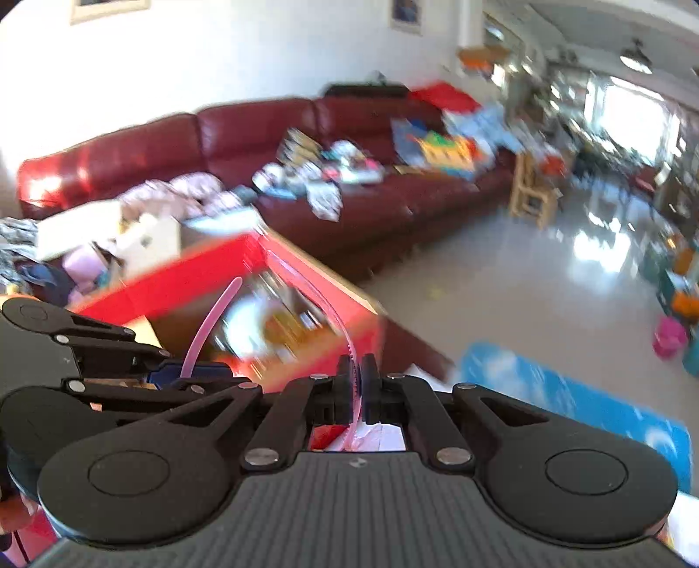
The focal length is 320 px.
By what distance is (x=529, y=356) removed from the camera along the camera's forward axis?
1261mm

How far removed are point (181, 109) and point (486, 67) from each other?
2.60 metres

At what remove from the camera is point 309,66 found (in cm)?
167.6

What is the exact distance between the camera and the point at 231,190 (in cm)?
139.8

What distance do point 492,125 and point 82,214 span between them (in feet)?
8.79

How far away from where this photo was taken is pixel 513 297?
1612 mm

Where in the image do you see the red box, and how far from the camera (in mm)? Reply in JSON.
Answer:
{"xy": [306, 266], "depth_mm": 426}

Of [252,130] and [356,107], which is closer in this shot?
[252,130]

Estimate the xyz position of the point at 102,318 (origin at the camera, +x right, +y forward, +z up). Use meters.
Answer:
(-0.366, 0.362, -0.049)

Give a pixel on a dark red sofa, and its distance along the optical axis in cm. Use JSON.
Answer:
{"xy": [371, 130], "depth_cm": 195.0}

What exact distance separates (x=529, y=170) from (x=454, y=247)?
1.12 m

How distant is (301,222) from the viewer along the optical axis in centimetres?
120.2

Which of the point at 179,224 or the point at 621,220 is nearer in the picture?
the point at 179,224

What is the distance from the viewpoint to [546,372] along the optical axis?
1.809 feet

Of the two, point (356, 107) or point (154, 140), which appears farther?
point (356, 107)

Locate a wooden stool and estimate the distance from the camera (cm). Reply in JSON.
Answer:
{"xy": [530, 192], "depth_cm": 226.0}

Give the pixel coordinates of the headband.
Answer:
[349,344]

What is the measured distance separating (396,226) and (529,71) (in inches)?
167.69

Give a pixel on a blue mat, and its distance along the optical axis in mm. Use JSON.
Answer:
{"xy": [568, 393], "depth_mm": 506}

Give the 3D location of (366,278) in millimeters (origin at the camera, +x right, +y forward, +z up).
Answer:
(43, 1653, 32)

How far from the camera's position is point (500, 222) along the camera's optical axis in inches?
95.89

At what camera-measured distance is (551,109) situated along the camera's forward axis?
3.67 m
